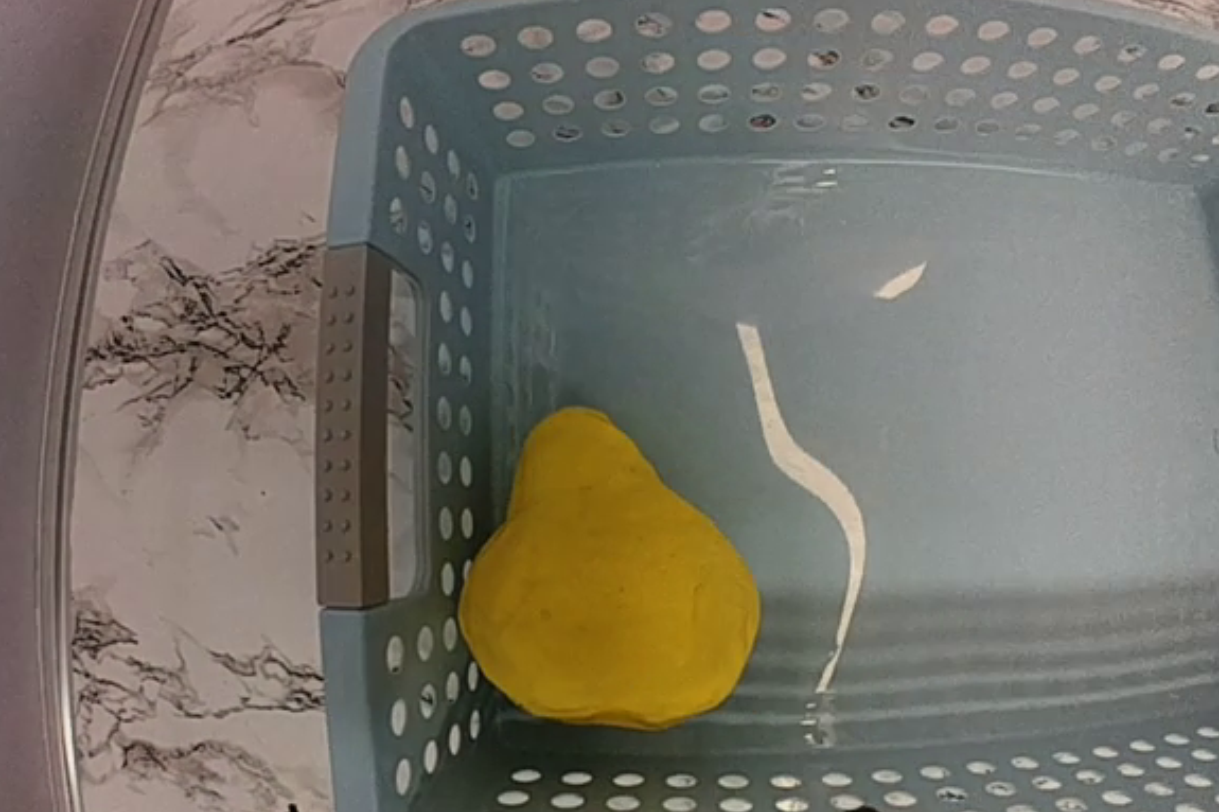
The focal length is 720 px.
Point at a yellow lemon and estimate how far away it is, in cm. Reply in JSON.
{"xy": [609, 575], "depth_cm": 15.3}
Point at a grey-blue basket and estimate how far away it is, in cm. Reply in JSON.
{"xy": [995, 240], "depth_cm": 19.7}
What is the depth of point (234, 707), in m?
0.242
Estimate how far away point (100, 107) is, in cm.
28.2
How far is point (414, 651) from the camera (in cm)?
16.5
